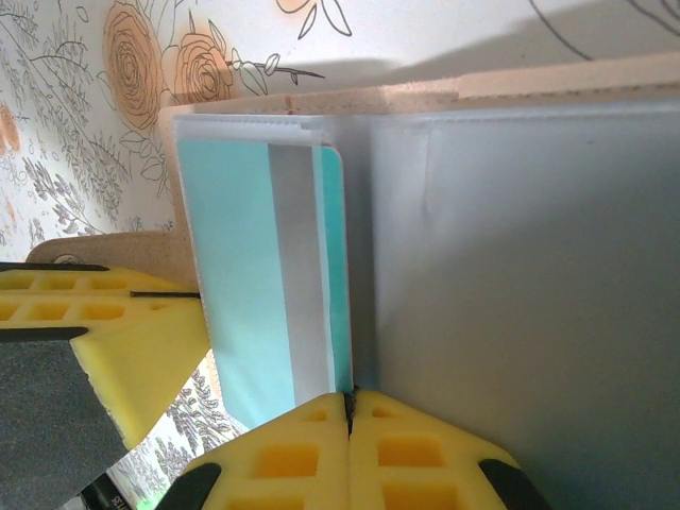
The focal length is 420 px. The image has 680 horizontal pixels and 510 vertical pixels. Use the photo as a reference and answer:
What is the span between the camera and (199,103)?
11.6 cm

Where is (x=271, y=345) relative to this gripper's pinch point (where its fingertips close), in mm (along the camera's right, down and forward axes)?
(-19, -13, 11)

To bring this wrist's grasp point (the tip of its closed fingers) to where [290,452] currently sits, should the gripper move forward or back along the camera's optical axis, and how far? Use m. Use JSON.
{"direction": "back", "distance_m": 0.022}

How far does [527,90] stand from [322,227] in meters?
0.04

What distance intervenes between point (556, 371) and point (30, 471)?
0.12m

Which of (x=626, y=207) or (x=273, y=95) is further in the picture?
(x=273, y=95)

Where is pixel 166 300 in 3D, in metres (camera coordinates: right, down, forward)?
(-0.052, 0.013, 0.121)

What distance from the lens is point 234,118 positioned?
8.8 centimetres

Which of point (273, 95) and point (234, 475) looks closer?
point (234, 475)

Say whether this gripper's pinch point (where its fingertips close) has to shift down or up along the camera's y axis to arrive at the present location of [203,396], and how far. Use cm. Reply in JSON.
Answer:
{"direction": "down", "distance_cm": 2.5}

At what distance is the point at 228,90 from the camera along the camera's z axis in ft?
0.35

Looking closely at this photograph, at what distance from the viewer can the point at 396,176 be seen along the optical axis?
2.82 inches

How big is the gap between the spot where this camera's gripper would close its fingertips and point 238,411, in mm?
53

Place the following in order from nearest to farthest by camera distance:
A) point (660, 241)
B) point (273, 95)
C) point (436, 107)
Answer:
point (660, 241), point (436, 107), point (273, 95)

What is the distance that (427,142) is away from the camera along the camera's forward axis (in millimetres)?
66

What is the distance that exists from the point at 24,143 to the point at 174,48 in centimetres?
18.4

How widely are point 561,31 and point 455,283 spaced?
40 millimetres

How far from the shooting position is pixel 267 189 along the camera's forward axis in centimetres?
8.7

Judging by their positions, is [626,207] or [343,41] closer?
[626,207]

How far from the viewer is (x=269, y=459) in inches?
2.78

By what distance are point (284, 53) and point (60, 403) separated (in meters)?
0.10

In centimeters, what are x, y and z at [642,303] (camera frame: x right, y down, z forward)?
(3.8, 0.6, 5.2)

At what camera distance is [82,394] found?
0.10 m

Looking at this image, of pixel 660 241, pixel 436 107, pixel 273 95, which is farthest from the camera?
pixel 273 95

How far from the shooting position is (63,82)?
0.18 meters

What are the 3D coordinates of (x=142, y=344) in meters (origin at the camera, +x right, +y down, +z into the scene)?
(-0.052, 0.023, 0.107)

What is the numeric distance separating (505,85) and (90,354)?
0.336 feet
